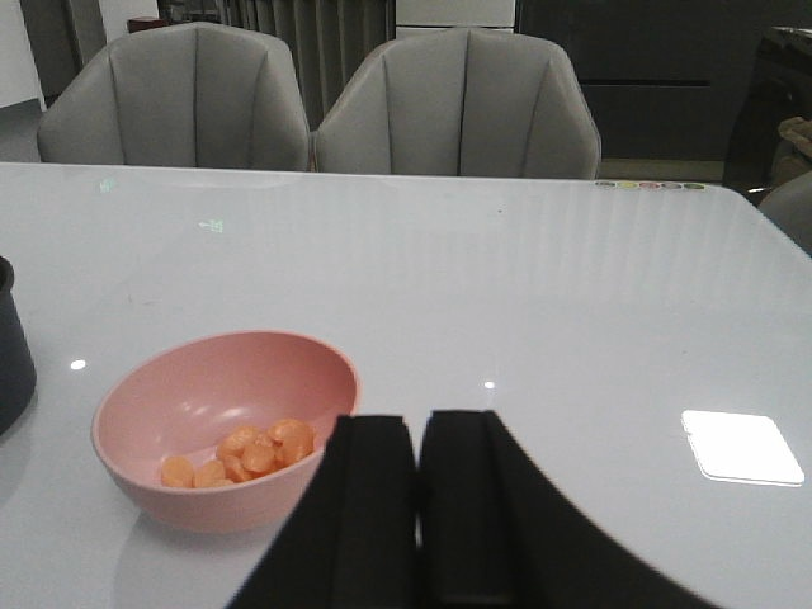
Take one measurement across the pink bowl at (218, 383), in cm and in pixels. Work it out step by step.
Real span ≈ 13.0 cm
Edge pixels: (157, 518), (275, 331)
Span in pixels = √((275 - 157)² + (518 - 331)²) = 221 px
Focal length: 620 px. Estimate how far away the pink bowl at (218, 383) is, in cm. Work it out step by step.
Depth = focal length × real span / span in pixels = 620 × 13.0 / 221 = 36.5 cm
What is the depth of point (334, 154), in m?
1.032
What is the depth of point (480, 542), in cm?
8.3
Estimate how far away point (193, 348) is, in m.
0.379
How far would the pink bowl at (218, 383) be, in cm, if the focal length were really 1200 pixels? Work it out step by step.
Depth = focal length × real span / span in pixels = 1200 × 13.0 / 221 = 70.6 cm
